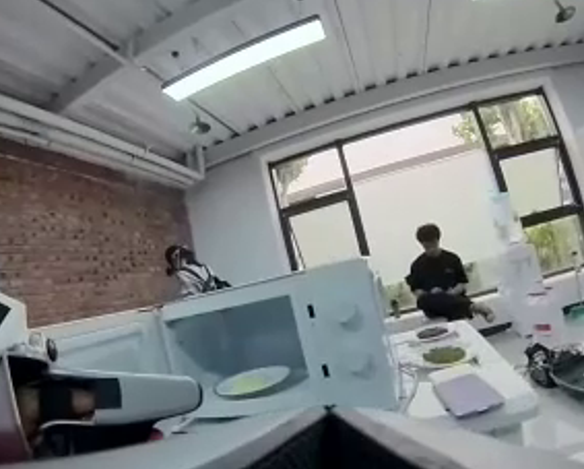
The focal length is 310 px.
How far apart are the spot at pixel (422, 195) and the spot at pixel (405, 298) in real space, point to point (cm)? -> Approximately 107.9 centimetres.
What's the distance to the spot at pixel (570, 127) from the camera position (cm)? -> Close to 228.1 centimetres.
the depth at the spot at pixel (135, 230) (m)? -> Close to 2.901 metres.
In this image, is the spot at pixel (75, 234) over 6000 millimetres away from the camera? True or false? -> False
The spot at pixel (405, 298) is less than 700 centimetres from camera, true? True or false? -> True
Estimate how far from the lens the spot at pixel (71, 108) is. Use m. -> It's roughly 2.048 metres from the lens.
